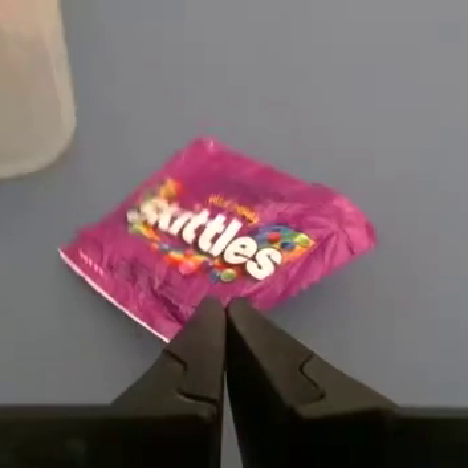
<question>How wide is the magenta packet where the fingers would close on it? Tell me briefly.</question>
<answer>I'd estimate 7.0 centimetres.</answer>
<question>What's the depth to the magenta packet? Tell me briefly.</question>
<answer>13.4 centimetres.</answer>
